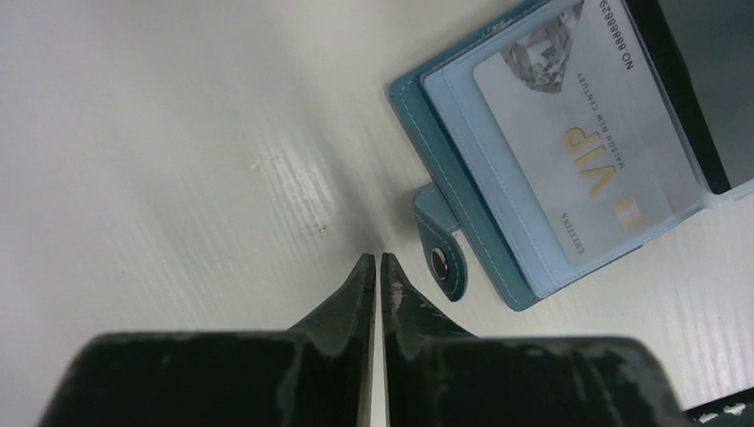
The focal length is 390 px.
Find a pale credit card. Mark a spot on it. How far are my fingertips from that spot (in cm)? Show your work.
Where the fingertips would meet: at (378, 262), depth ~ 14.9 cm
Pale credit card: at (569, 89), depth ~ 13.2 cm
Forward = object depth - fingertip depth = 13.2 - 14.9 = -1.7 cm
Right of the fingertips ~ 6.6 cm
Down from the fingertips ~ -6.2 cm
Straight-line distance = sqrt(forward**2 + right**2 + down**2) = sqrt((-1.7)**2 + 6.6**2 + (-6.2)**2) = 9.2 cm
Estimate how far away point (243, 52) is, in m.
0.137
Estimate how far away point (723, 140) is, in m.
0.133
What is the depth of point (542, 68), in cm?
13.1
